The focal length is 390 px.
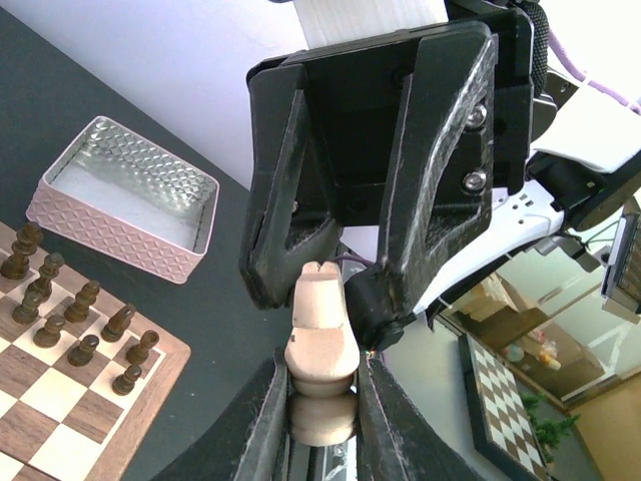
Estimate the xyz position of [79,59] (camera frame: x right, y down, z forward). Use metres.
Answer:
(-0.421, -0.318, 0.673)

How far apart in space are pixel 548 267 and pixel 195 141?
2403 millimetres

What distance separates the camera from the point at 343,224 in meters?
0.160

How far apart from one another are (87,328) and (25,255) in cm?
7.3

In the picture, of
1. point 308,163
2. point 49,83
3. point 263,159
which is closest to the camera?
point 263,159

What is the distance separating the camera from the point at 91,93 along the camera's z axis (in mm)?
595

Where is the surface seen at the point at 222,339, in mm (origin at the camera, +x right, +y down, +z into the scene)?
(-110, 107, 437)

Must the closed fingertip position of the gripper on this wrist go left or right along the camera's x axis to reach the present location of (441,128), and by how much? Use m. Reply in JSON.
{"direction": "right", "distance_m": 0.027}

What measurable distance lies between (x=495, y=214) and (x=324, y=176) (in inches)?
13.73

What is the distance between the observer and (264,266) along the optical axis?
9.0cm

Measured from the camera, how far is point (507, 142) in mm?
144

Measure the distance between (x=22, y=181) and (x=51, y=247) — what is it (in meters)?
0.089

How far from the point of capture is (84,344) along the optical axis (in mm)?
285

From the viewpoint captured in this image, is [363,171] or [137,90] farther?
[137,90]

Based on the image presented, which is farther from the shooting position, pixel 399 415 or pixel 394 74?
pixel 394 74

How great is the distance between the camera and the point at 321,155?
0.459 ft

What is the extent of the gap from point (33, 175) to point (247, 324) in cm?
28.6

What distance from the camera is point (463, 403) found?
0.680 m

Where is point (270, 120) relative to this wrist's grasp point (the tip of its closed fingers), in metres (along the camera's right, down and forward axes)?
(-0.015, -0.068, 0.018)

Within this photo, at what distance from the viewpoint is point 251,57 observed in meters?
0.650

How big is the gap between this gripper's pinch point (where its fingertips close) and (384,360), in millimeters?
542

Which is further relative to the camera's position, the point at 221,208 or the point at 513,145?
the point at 221,208

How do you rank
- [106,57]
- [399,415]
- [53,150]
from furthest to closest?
[106,57] → [53,150] → [399,415]

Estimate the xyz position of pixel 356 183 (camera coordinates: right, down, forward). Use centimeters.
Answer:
(1.3, -2.3, 15.4)

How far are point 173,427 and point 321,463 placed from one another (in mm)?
161

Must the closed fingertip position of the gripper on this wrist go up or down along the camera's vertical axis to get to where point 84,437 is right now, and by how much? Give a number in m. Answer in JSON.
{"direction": "down", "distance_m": 0.100}

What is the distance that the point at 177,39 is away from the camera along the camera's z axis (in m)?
0.646
